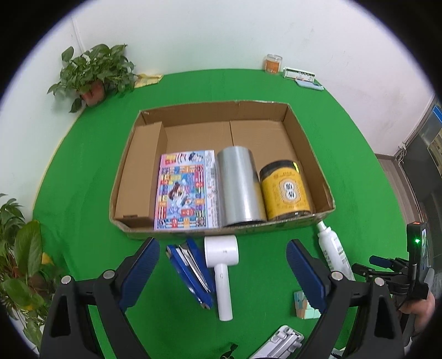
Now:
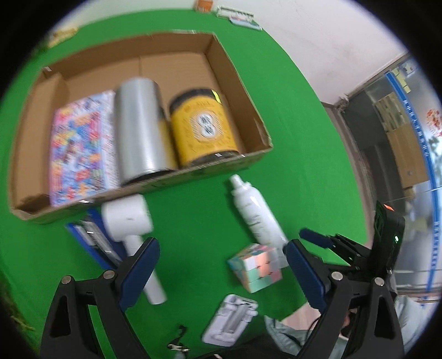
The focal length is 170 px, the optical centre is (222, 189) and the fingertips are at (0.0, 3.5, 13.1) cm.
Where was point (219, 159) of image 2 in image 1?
[296, 216]
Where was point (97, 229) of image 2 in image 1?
[192, 255]
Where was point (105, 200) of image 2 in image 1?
[205, 234]
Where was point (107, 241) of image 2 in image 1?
[197, 265]
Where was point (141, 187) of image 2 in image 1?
[236, 230]
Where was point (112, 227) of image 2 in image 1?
[208, 255]
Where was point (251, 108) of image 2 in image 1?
[321, 176]
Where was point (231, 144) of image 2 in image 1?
[306, 206]
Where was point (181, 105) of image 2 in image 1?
[271, 173]
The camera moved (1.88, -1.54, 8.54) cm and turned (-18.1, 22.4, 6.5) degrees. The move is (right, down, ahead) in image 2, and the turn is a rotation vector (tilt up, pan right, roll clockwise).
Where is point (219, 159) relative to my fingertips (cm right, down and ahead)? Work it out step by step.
In image 1: (296, 216)
Lens distortion: small
Corrected for the turn = (296, 216) rotated by (18.1, -22.4, -6.5) degrees = (225, 157)
Disparity in x = 225 - 219 = 6 px, too small to triangulate
Depth by eye ≈ 21.4 cm
Right of the camera = (x - centre x) · depth / focal length = (219 - 222) · 21.4 / 170 = -0.4 cm
Down from the camera = (y - centre y) · depth / focal length = (159 - 189) · 21.4 / 170 = -3.8 cm
Offset = (right, down, depth) - fingertips = (-0.4, -3.8, 21.4) - (0.0, 3.5, 13.1) = (-0.4, -7.3, 8.3) cm
Between the fingers? no
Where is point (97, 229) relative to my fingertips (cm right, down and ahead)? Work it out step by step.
In image 1: (192, 255)
Lens distortion: too large to triangulate
Depth by eye ≈ 18.5 cm
Right of the camera ≈ -17.5 cm
Down from the camera ≈ 5.6 cm
Offset = (right, down, depth) - fingertips = (-17.5, 5.6, 18.5) - (0.0, 3.5, 13.1) = (-17.5, 2.1, 5.4) cm
Between the fingers? no
